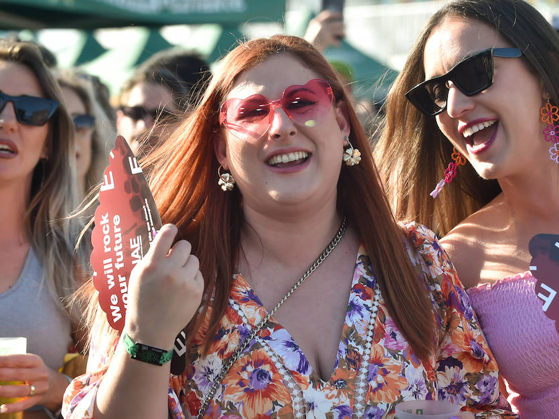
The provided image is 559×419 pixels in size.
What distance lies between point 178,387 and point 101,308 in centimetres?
27

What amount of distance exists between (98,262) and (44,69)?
1456mm

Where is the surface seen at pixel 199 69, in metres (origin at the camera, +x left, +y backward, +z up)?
(0.42, -4.54, 0.74)

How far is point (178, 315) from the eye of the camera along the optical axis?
179cm

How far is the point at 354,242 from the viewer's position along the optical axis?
234cm

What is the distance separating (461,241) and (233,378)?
995 mm

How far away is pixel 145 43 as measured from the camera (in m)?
11.6

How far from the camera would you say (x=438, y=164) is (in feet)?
9.30

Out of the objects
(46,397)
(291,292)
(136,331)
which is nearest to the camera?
(136,331)

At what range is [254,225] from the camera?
2288mm

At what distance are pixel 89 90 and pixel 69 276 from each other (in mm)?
1779

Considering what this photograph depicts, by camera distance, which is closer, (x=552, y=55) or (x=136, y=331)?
(x=136, y=331)

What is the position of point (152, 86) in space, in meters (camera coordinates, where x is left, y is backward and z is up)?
(0.66, -4.47, 0.64)

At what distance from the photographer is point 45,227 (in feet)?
10.0

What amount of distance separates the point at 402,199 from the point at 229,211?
2.72 feet

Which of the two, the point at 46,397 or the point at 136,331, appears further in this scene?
the point at 46,397

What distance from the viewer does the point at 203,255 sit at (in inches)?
86.6

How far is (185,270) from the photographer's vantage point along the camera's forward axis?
1.81 m

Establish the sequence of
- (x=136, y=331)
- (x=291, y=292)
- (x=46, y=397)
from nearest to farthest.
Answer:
(x=136, y=331) → (x=291, y=292) → (x=46, y=397)

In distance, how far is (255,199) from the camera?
221 cm

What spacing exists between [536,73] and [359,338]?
974mm

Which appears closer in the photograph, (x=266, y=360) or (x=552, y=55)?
(x=266, y=360)

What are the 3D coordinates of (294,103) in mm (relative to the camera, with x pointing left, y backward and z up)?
(-39, -2163, 266)
